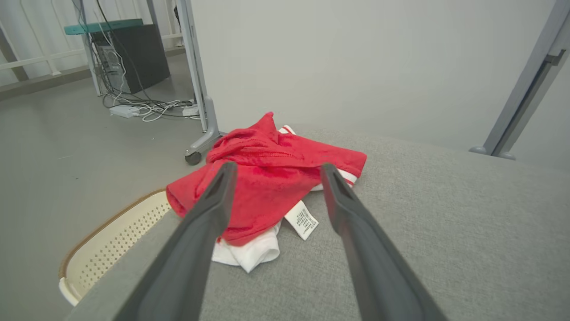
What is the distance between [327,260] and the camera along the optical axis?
0.635ft

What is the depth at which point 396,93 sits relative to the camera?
608mm

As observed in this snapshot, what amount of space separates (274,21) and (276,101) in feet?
0.82

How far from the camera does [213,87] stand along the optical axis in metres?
0.87

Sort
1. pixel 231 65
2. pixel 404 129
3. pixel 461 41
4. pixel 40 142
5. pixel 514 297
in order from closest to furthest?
pixel 514 297 < pixel 461 41 < pixel 404 129 < pixel 231 65 < pixel 40 142

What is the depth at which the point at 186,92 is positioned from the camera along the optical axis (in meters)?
1.58

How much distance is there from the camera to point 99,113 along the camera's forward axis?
132.3 cm

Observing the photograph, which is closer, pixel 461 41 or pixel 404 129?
pixel 461 41

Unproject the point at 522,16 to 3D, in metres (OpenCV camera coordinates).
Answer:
(0.502, -0.292, 0.422)

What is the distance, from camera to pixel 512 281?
0.546 ft

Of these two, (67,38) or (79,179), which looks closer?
(79,179)

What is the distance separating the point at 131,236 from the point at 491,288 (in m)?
0.67

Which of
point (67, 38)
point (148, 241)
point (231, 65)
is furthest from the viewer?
point (67, 38)

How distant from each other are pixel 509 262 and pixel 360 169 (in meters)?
0.15

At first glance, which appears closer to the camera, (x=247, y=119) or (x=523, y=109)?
(x=523, y=109)

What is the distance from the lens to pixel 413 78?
1.878ft

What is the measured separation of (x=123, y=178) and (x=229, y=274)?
87.6 cm

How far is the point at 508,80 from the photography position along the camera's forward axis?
48.8 centimetres

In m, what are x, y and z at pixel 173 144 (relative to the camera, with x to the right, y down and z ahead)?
(-0.529, -0.048, 1.026)

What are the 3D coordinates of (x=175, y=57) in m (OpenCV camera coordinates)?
(-1.309, -1.162, 2.582)

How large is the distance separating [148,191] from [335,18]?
32.51 inches

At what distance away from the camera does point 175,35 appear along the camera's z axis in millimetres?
2476

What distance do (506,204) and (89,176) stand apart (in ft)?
3.94
